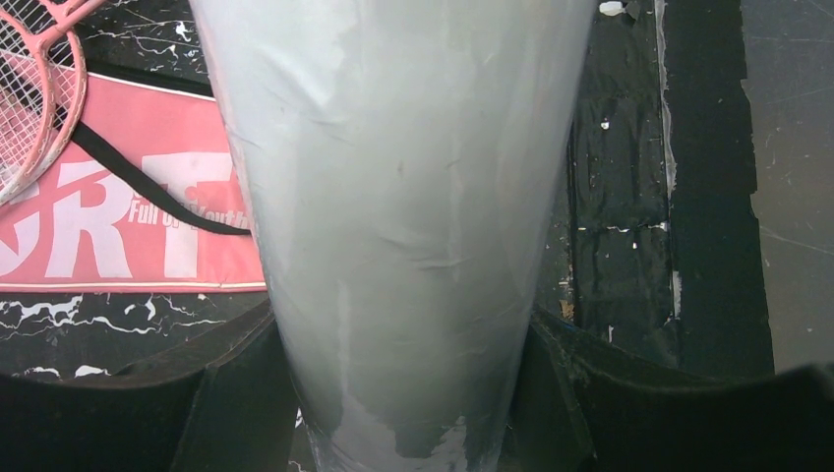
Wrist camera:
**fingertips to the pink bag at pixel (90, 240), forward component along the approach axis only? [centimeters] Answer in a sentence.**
Ignoring sideways offset, the pink bag at pixel (90, 240) is ahead of the fingertips along the gripper's pointing direction by 14.4 cm.

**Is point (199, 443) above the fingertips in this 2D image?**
No.

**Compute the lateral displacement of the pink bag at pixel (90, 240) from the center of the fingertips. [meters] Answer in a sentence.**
Taken left-right from the claw, the pink bag at pixel (90, 240) is located 0.267 m to the left.

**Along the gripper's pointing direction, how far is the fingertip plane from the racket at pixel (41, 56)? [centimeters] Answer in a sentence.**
The gripper's remaining advance to be level with the racket at pixel (41, 56) is 27.4 cm.

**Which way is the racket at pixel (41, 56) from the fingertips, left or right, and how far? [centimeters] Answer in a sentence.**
Measured sideways from the fingers, the position of the racket at pixel (41, 56) is 31.9 cm to the left.

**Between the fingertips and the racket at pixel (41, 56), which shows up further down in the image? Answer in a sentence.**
In the image, the fingertips appear further down.

